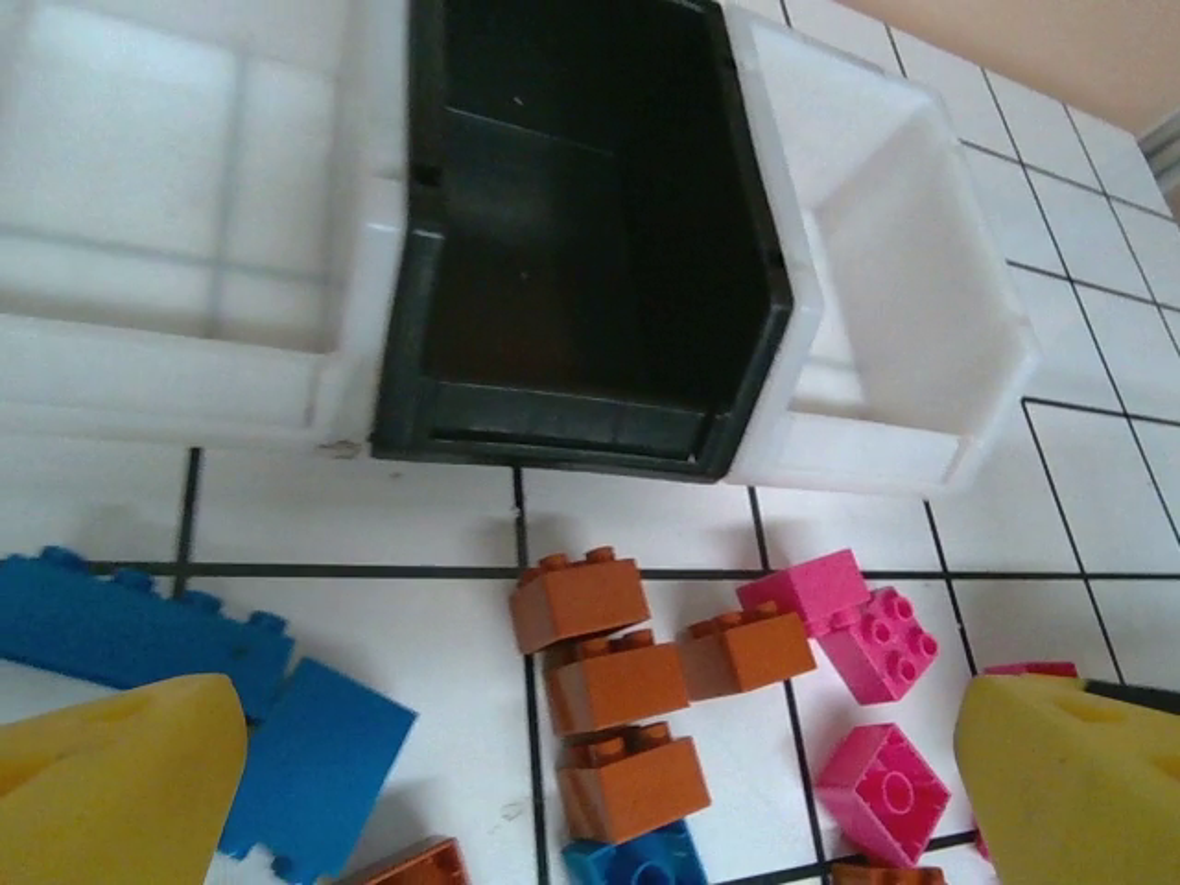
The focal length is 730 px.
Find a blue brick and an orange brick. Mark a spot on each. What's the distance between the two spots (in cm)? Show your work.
Blue brick: at (657, 858), depth ≈ 20.2 cm
Orange brick: at (633, 782), depth ≈ 19.6 cm
Gap across the image ≈ 2.5 cm
Depth gap = 20.2 − 19.6 = 0.6 cm
Straight-line distance = √(gap across the image² + depth gap²) = √(2.5² + 0.6²) = 2.6 cm
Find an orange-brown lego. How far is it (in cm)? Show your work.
Position in the image: (592, 598)
Opposite edges: (511, 612), (638, 579)
Size in pixels = √((638 − 511)² + (612 − 579)²) = 131 px
Real size ≈ 4.1 cm
Distance from the camera = focal length × real size / size in pixels = 730 × 4.1 / 131 = 22.8 cm
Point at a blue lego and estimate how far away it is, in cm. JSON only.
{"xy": [325, 747], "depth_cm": 16.9}
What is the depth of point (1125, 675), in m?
0.347
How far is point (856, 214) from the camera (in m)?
0.358
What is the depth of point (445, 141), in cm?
19.3
